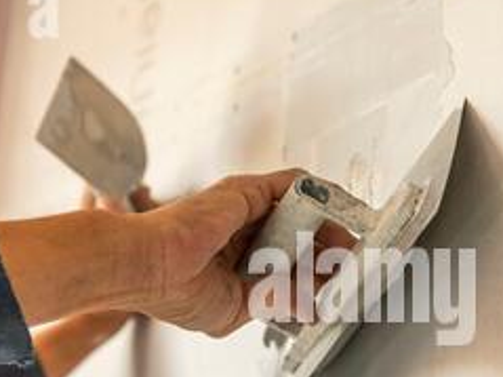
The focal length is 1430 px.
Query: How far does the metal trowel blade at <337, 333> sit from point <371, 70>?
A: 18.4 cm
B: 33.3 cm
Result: A
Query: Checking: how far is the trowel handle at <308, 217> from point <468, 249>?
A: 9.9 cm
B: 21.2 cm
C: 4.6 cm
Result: A
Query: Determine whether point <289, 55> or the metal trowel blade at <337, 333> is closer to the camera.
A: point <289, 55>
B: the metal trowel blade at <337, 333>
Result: B
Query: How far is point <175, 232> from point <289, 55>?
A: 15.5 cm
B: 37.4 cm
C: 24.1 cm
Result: C
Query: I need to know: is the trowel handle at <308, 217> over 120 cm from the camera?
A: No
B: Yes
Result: A
